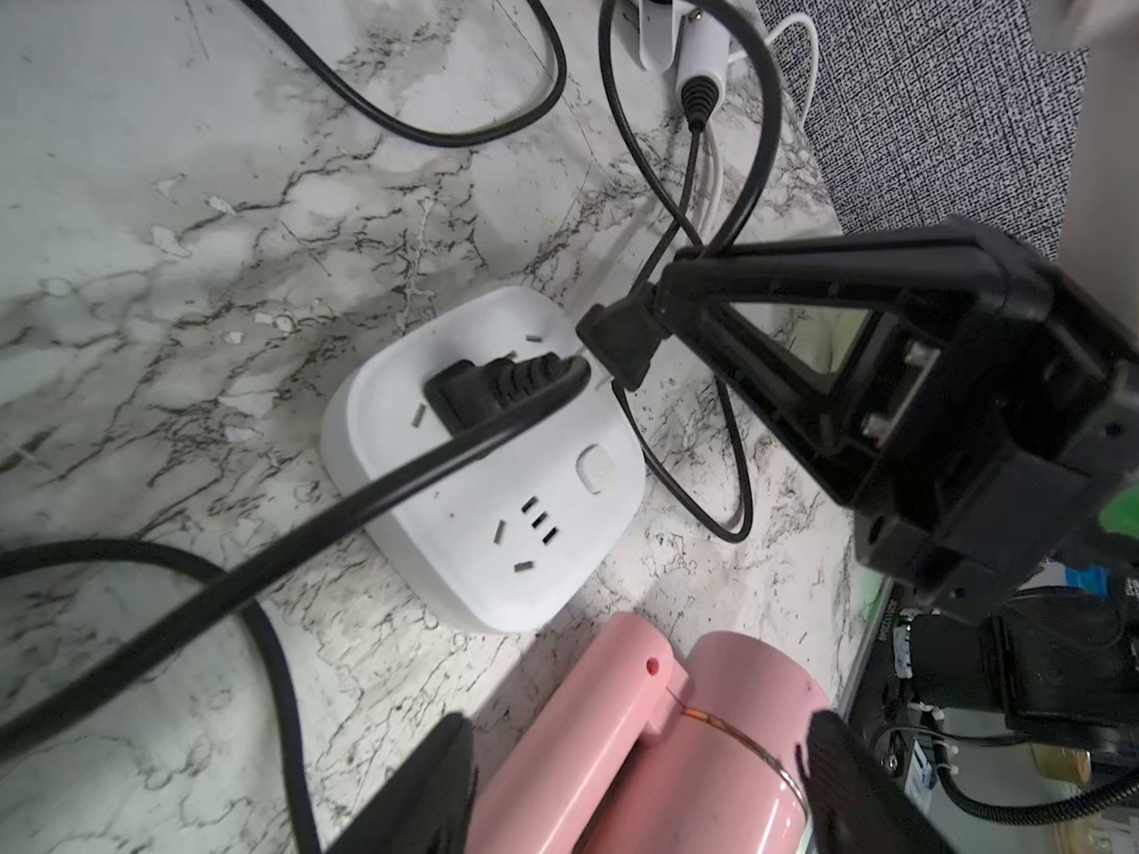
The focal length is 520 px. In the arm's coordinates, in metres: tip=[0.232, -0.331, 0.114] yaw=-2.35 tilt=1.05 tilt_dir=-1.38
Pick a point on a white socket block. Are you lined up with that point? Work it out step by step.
White socket block: pixel (498, 542)
Where the gripper would land if lowered straight down: (631, 735)
Gap right in the image: about 0.011 m, ignoring height (the point only appears left of the landing spot because of the viewpoint)
Gap up in the image: about 0.042 m
Image right, in the arm's axes = (cos(yaw), sin(yaw)) = (cos(-2.35), sin(-2.35)) = (-0.703, -0.711)
Image up, in the arm's axes = (-sin(yaw), cos(yaw)) = (0.711, -0.703)
Move = gap right * image right + gap up * image up = 0.011 * (-0.703, -0.711) + 0.042 * (0.711, -0.703) = (0.022, -0.037) m
Target = tip + move = (0.232, -0.331) + (0.022, -0.037) = (0.254, -0.368) m
Length of the move = sqrt(0.022^2 + (-0.037)^2) = 0.043 m
Lined up (within 0.02 m)? 0.043 >= 0.02, so no
